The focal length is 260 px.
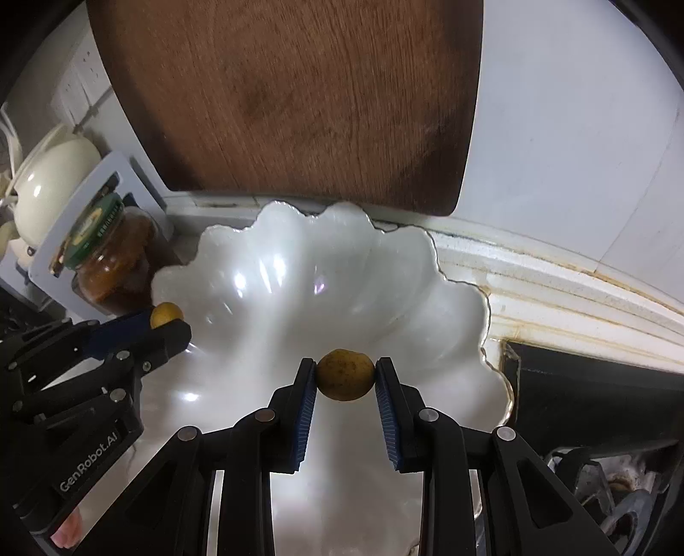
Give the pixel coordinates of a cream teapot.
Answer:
(47,184)

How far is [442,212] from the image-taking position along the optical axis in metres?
0.145

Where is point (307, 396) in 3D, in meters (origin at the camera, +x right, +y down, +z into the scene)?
(-0.014, 0.037, 0.091)

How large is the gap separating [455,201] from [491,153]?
45 mm

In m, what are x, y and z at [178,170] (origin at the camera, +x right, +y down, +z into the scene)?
(-0.149, -0.111, 0.183)

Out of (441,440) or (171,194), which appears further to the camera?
(171,194)

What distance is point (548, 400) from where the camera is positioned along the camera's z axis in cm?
15.8

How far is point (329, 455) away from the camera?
0.166 metres

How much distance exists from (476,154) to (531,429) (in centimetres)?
20.7

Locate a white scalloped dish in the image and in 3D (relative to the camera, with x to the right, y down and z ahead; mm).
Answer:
[299, 273], at (-40, -18, 229)

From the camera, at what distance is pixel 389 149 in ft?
0.400

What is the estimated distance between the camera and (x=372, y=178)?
14.2 cm

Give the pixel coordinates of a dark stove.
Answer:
(598,385)

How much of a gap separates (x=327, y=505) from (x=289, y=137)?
244mm

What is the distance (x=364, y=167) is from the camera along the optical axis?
0.449 ft

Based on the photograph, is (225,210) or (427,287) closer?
(427,287)

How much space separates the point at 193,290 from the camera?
8.22 inches

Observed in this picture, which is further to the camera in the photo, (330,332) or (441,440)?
(330,332)

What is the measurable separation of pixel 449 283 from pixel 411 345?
0.182 ft

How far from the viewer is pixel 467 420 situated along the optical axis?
0.438 feet
